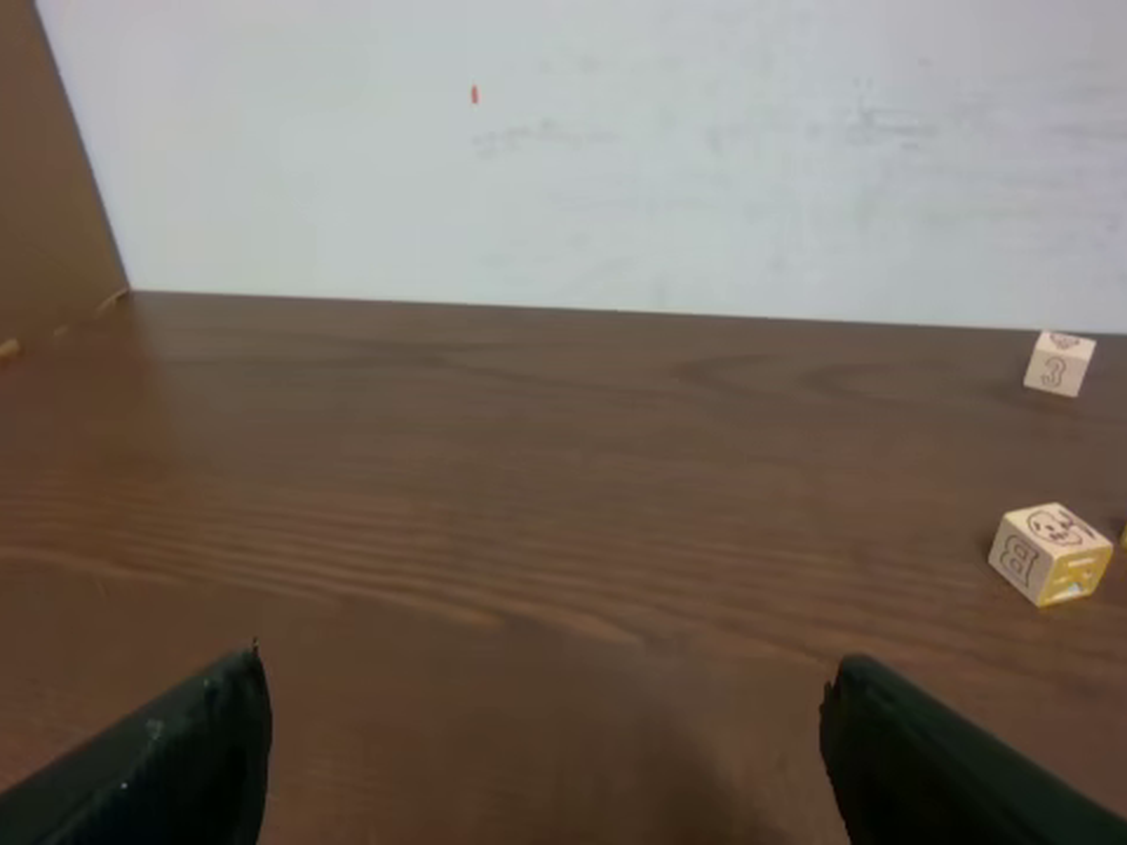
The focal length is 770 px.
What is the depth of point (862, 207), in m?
0.541
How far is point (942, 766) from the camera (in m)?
0.069
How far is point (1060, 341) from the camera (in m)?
0.474
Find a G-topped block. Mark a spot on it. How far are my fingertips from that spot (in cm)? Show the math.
Where the fingertips would meet: at (539, 694), depth ≈ 9.5 cm
G-topped block: at (1050, 552), depth ≈ 31.4 cm
Forward = object depth − fingertip depth = 31.4 − 9.5 = 21.9 cm
Right of the fingertips ≈ 21.0 cm
Down from the fingertips ≈ 2.0 cm
Straight-line distance = √(forward² + right² + down²) = √(21.9² + 21.0² + 2.0²) = 30.4 cm
